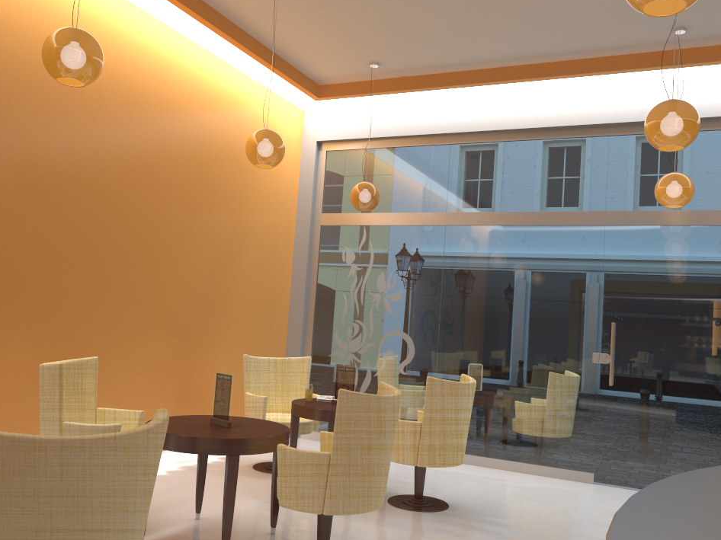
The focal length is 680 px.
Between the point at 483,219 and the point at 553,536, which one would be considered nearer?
the point at 553,536

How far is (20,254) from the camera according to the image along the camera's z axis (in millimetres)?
4733

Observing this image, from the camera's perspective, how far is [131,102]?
5.63 m

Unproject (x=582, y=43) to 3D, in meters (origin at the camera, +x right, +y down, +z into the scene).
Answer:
(1.99, -2.02, 6.06)

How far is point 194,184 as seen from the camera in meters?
6.39

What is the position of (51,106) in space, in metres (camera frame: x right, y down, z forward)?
(-2.25, -1.19, 4.93)

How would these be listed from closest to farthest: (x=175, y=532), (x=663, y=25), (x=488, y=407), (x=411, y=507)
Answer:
(x=175, y=532) < (x=411, y=507) < (x=663, y=25) < (x=488, y=407)

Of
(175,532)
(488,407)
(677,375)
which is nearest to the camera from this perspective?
(175,532)

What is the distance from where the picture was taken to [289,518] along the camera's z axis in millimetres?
4640

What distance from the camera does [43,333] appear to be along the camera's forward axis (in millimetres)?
4914

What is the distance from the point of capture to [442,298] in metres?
7.28

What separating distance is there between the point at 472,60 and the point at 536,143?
111cm

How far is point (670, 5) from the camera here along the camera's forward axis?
7.91 ft

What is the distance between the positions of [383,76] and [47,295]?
406 cm

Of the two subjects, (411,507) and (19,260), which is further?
(411,507)

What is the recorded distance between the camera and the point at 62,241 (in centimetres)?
505

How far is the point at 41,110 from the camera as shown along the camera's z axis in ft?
15.9

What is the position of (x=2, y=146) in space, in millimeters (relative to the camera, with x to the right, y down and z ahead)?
(-2423, -836, 4586)

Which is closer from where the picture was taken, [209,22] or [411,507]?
[411,507]

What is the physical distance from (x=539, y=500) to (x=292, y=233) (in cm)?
406

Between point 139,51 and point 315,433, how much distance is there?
175 inches

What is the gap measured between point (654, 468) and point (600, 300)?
163 cm

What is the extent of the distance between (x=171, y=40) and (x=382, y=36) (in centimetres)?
189
